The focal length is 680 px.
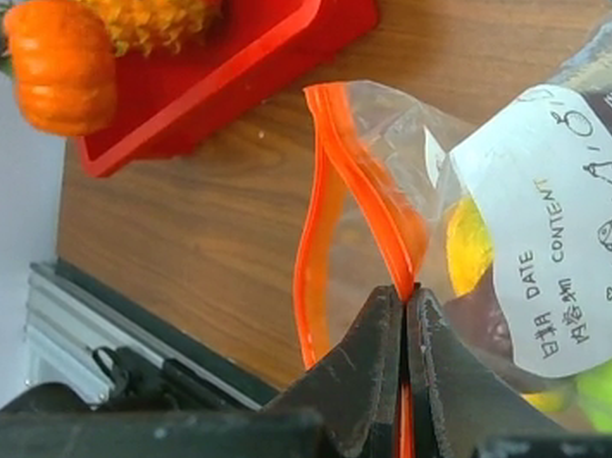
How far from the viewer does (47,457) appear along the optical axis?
3.4 cm

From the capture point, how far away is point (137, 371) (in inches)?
26.56

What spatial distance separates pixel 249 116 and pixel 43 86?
194 mm

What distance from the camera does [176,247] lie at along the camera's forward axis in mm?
639

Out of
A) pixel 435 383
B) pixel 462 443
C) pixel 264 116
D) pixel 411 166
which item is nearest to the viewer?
pixel 462 443

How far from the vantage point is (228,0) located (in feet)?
1.831

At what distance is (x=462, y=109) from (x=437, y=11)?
0.067 meters

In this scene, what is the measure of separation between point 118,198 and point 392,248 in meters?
0.601

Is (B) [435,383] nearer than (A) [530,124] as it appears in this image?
Yes

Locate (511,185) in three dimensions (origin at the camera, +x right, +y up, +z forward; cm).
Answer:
(5.2, 1.1, 16.7)

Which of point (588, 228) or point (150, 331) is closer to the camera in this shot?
point (588, 228)

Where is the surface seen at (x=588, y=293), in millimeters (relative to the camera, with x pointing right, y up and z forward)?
(74, -17, 169)

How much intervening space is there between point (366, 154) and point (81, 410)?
0.480 meters

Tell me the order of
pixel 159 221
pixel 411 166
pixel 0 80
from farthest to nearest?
pixel 0 80 → pixel 159 221 → pixel 411 166

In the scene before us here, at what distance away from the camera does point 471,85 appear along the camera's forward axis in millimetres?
408

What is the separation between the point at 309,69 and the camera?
1.638 feet

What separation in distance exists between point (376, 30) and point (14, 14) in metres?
0.217

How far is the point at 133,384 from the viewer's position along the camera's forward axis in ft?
2.220

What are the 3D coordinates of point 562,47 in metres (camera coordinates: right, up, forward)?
(0.145, 0.103, 0.365)

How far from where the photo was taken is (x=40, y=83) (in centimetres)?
38.8

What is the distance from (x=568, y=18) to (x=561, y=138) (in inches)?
8.70

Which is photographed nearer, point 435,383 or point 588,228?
point 435,383

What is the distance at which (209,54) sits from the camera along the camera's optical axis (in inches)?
22.76
